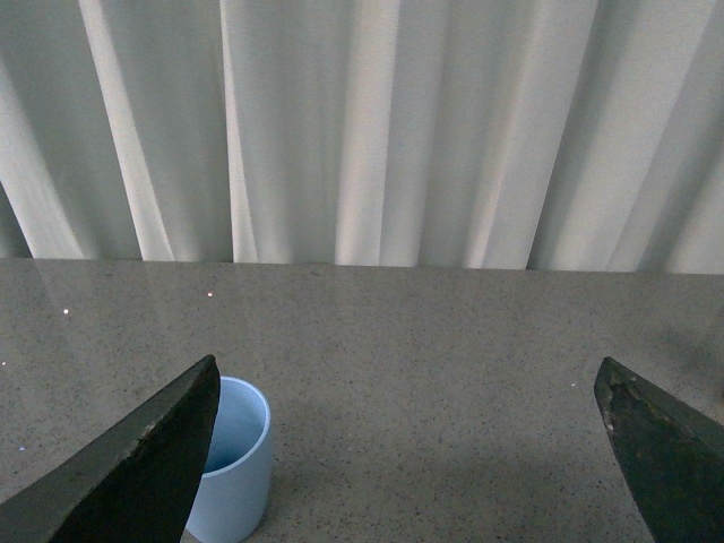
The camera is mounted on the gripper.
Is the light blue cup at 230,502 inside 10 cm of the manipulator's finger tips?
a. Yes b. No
b
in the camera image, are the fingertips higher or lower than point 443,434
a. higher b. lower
a
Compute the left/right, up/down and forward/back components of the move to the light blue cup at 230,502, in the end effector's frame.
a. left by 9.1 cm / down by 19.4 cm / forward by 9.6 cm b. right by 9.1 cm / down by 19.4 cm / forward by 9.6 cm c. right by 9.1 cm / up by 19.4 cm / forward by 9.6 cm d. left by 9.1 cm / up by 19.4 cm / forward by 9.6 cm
a
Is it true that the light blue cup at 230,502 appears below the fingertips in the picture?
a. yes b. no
a
